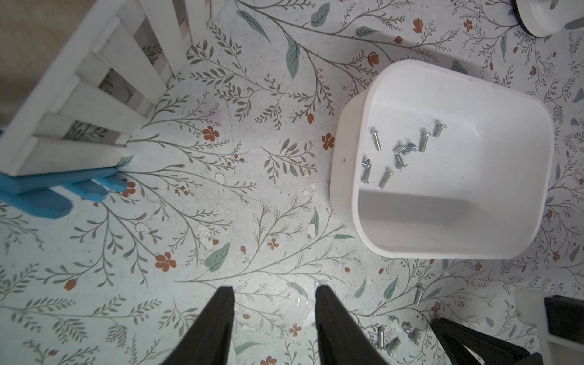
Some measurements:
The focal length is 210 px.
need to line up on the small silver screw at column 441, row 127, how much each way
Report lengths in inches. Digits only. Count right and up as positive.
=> [+8.0, +1.2]
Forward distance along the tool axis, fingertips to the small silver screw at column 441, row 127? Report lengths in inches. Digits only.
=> 7.6
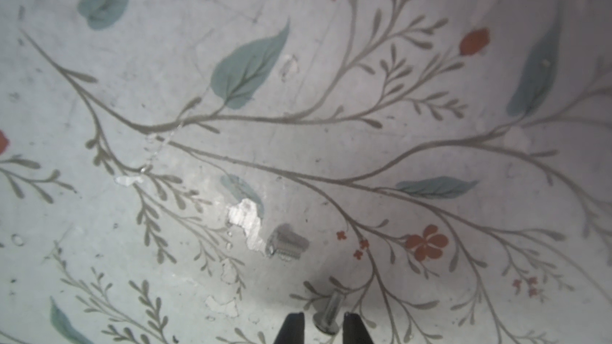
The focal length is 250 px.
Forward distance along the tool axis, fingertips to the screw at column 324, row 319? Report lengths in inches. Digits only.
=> 0.5
